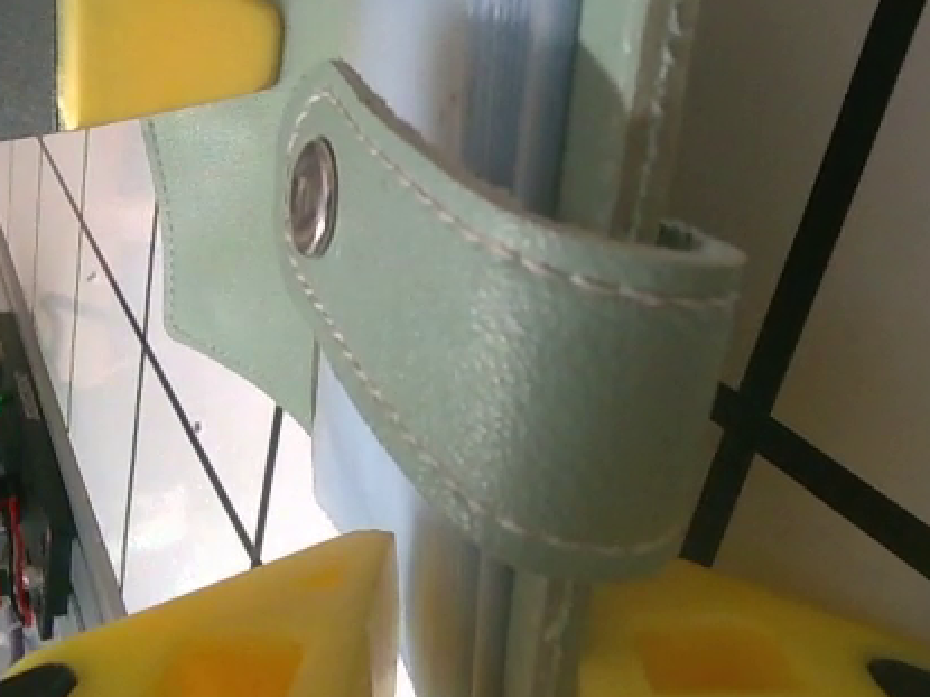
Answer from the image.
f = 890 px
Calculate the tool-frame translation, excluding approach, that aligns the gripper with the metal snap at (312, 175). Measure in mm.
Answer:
left: 15 mm, up: 41 mm
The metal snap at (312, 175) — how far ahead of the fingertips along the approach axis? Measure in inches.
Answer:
around 0.4 in
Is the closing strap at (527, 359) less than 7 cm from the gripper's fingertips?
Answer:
yes
